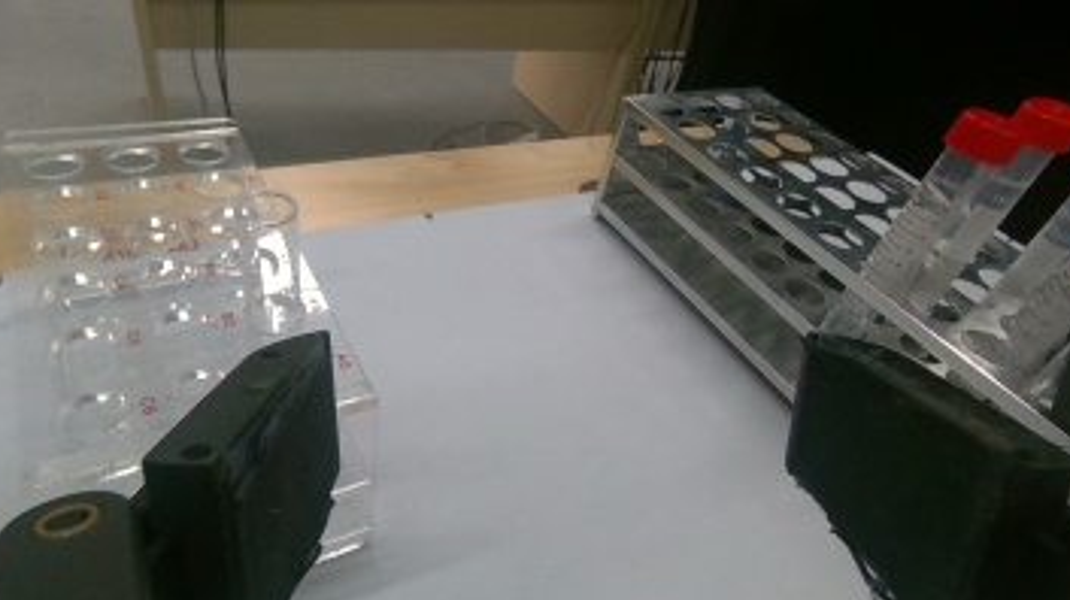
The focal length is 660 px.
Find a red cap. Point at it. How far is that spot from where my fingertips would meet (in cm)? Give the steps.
Where the fingertips would meet: pixel (552, 407), depth ~ 11.4 cm
Red cap: pixel (986, 137), depth ~ 21.2 cm
Forward = object depth - fingertip depth = 21.2 - 11.4 = 9.8 cm
Right of the fingertips ~ 15.0 cm
Down from the fingertips ~ -8.1 cm
Distance = sqrt(forward**2 + right**2 + down**2) = sqrt(9.8**2 + 15.0**2 + (-8.1)**2) = 19.7 cm
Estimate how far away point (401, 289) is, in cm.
31.3
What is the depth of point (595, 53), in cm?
176.8
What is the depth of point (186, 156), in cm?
23.6
